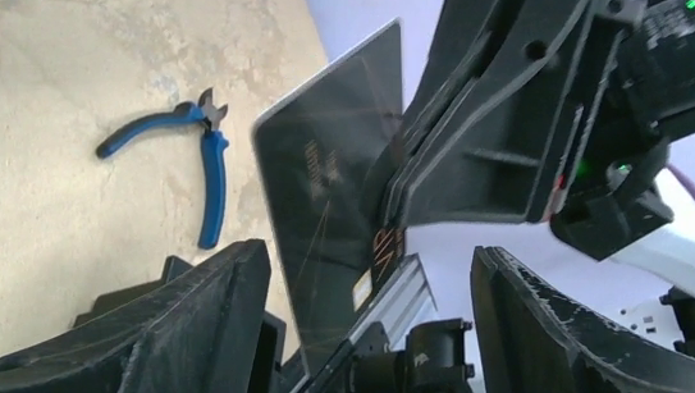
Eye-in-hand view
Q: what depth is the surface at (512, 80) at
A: Looks like 7.0 inches.
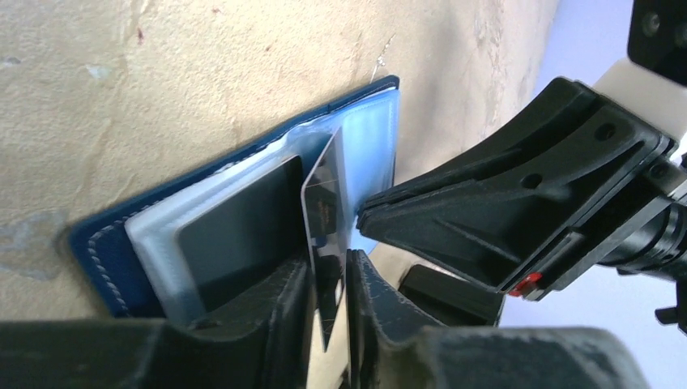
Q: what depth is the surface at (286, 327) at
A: Looks like 3.0 inches.
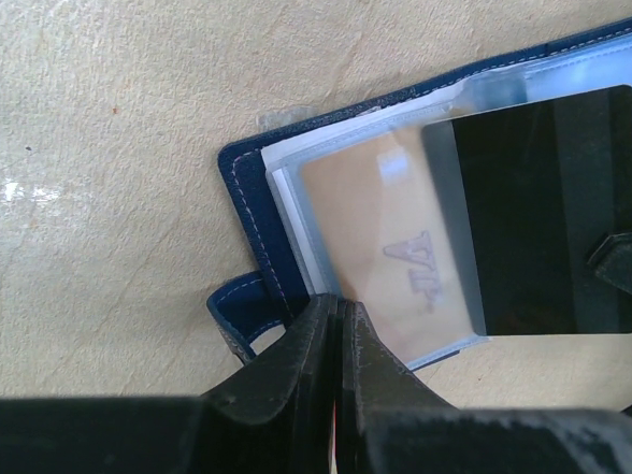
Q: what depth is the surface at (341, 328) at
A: Looks like 4.5 inches.
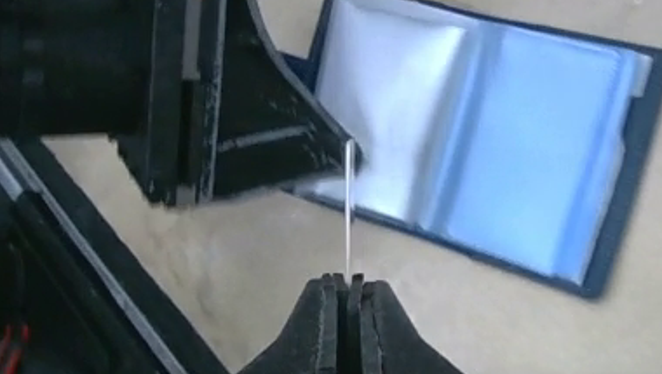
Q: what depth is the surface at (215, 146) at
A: Looks like 10.8 inches.
